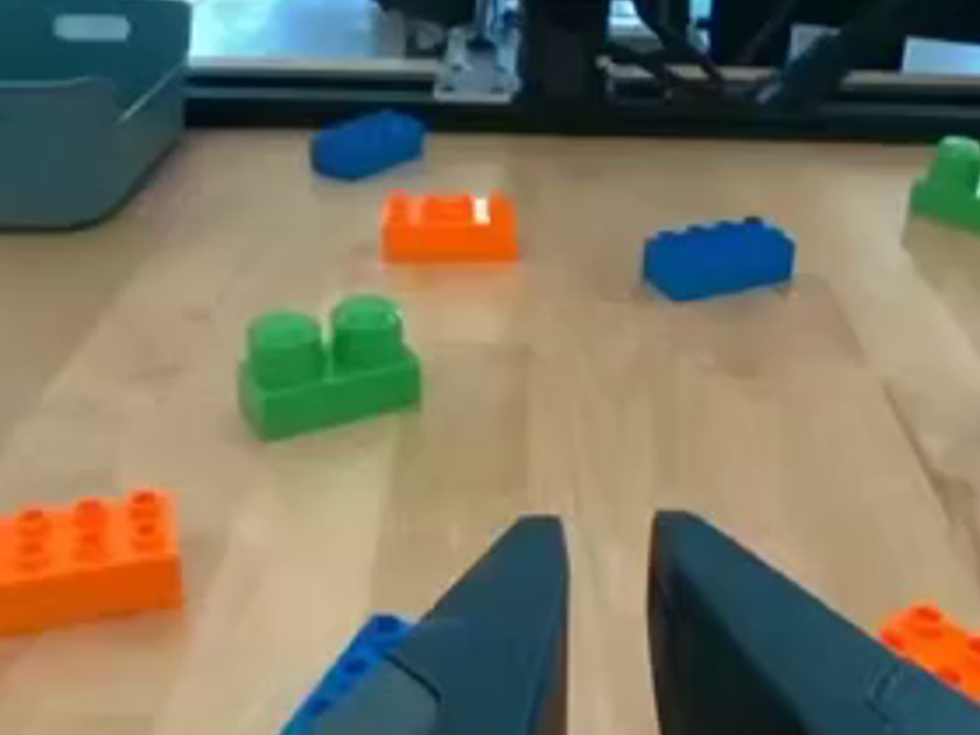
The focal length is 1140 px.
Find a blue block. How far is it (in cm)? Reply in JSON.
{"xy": [719, 260], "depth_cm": 51.2}
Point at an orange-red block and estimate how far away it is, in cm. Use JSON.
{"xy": [57, 565], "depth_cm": 31.8}
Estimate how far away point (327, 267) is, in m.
0.54
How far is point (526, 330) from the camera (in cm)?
48.7
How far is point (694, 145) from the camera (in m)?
0.70
